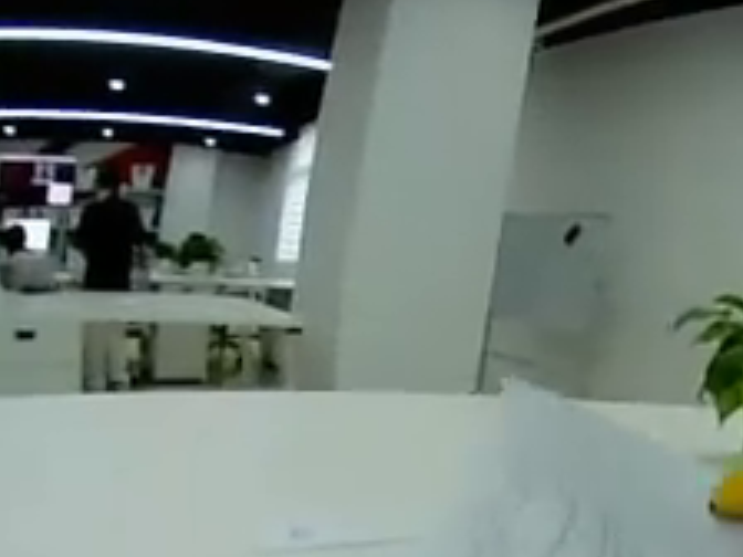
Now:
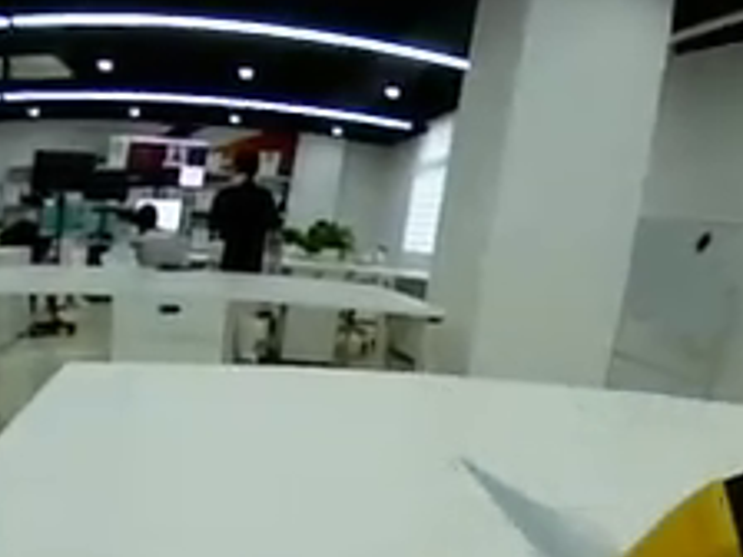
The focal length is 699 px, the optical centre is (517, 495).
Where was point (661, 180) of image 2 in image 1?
[528, 175]
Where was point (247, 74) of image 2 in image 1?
[118, 86]
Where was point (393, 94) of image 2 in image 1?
[263, 101]
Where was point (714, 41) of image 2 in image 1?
[583, 32]
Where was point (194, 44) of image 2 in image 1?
[64, 57]
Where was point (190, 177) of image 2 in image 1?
[59, 195]
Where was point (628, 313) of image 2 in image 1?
[499, 312]
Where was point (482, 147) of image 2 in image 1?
[348, 151]
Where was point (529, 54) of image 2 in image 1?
[390, 53]
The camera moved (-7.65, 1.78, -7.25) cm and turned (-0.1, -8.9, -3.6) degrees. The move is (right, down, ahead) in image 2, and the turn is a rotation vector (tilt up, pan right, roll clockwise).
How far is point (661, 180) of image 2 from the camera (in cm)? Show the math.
In image 1: (528, 175)
Lens distortion: too large to triangulate
Depth ≈ 388.6 cm
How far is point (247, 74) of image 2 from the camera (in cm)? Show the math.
In image 1: (118, 86)
Lens distortion: too large to triangulate
Depth ≈ 546.8 cm
